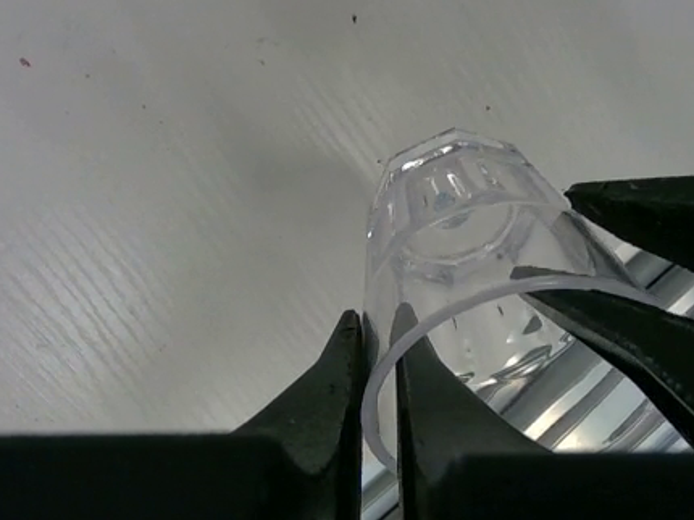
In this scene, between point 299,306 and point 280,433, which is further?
point 299,306

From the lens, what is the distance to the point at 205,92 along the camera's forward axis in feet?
0.796

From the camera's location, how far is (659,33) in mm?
283

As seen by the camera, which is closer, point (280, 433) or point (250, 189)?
point (280, 433)

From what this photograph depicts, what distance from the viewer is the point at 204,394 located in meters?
0.258

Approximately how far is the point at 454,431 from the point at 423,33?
213 mm

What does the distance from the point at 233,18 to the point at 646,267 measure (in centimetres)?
22.3

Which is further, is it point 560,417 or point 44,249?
point 560,417

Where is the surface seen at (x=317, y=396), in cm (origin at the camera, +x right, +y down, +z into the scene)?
(-0.4, 2.0, 9.5)

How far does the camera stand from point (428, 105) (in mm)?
263

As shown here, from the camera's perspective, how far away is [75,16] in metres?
0.229

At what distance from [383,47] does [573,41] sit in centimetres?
8.9

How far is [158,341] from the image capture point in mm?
251

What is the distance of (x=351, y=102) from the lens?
0.255m

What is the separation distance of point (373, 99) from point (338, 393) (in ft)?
0.601

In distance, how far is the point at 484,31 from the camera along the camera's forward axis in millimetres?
264

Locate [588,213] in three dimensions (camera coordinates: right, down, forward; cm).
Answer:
(5.2, -1.0, 13.3)
